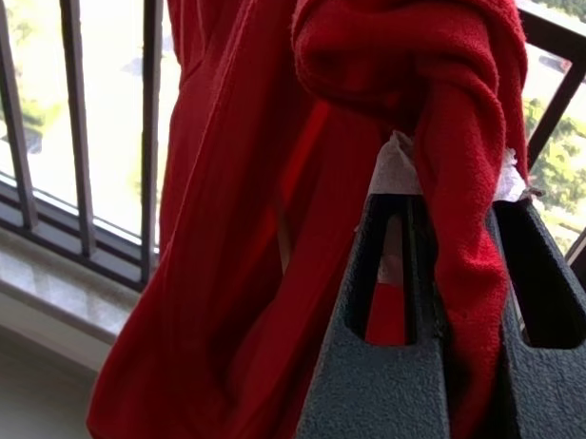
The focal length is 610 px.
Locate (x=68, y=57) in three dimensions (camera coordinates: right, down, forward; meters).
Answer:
(-0.314, -0.233, 0.924)

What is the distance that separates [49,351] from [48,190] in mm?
372

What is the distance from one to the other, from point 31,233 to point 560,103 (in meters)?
0.97

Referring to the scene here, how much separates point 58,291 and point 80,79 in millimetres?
449

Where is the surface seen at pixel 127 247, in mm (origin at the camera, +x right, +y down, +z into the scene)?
(-292, 48, 1187)

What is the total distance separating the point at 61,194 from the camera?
1183 millimetres

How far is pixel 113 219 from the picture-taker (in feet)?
3.82

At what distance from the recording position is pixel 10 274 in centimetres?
123.6

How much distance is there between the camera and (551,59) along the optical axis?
2.090ft

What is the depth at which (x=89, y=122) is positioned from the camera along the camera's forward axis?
1.02 m

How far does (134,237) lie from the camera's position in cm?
117.1

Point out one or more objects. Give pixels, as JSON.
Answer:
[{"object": "garment", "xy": [435, 55]}]

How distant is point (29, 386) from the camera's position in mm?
1368

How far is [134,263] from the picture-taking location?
3.927ft
